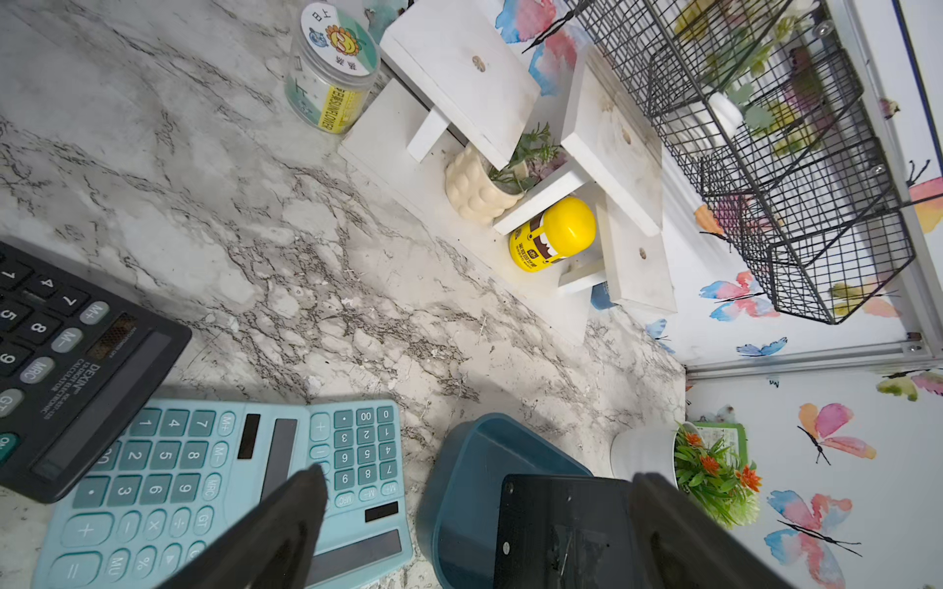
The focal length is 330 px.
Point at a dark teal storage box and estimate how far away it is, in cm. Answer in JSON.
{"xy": [492, 448], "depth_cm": 43.6}
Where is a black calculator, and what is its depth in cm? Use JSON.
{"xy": [90, 352], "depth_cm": 23.5}
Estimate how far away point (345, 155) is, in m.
0.401
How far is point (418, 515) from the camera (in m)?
0.357
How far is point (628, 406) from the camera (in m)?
0.645
